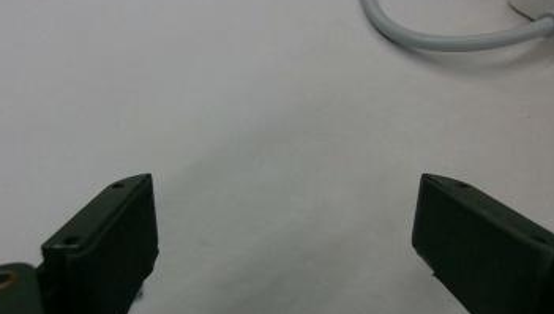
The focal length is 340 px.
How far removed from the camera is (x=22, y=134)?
0.169 metres

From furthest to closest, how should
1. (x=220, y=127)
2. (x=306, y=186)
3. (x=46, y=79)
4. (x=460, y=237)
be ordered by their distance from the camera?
(x=46, y=79) → (x=220, y=127) → (x=306, y=186) → (x=460, y=237)

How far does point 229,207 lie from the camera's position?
0.457 feet

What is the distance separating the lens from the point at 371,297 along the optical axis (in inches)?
4.62

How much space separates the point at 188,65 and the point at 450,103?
13.2 centimetres

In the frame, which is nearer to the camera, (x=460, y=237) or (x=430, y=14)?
(x=460, y=237)

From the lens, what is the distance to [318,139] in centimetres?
15.3

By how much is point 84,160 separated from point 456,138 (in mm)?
168

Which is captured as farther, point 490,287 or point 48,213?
point 48,213

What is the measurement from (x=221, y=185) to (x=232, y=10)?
119 millimetres

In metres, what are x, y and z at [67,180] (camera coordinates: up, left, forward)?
(-0.011, 0.098, 0.152)

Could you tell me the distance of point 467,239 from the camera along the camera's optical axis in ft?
0.263

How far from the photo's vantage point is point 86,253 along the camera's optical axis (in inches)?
2.27

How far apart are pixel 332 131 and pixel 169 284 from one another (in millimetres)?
93

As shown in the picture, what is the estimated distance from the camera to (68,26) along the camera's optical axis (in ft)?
0.702

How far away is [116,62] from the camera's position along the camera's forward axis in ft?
0.631

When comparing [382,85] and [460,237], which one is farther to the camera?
[382,85]

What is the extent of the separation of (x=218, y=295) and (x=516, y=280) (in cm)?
9.0

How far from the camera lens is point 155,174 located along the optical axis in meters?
0.151

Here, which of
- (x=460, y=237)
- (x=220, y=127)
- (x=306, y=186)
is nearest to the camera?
(x=460, y=237)

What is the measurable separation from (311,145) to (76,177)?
109 mm

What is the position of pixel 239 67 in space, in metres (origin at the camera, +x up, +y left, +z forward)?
(0.048, 0.020, 0.182)

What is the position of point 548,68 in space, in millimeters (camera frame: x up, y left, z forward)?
(40, -124, 164)
